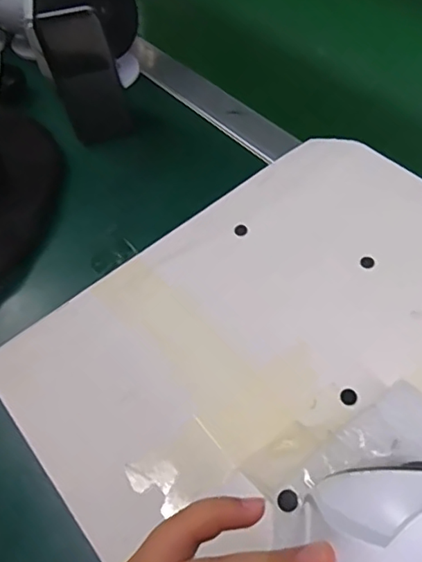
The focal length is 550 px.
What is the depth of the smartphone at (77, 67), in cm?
48.0
